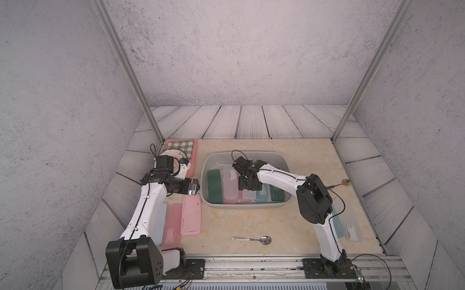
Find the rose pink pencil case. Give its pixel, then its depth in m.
(172, 235), 0.824 m
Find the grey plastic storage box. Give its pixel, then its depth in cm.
(217, 185), 96.5 cm
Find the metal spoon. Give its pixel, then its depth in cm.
(266, 240), 79.6 cm
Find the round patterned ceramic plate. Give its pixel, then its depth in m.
(176, 154), 1.121 m
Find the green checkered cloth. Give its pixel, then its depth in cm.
(186, 145), 118.5 cm
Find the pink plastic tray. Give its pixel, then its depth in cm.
(192, 161), 111.0 cm
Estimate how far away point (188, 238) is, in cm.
82.9
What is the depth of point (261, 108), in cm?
109.6
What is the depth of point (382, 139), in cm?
86.5
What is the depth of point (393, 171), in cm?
80.5
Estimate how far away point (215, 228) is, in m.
0.85
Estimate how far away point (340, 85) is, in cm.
97.9
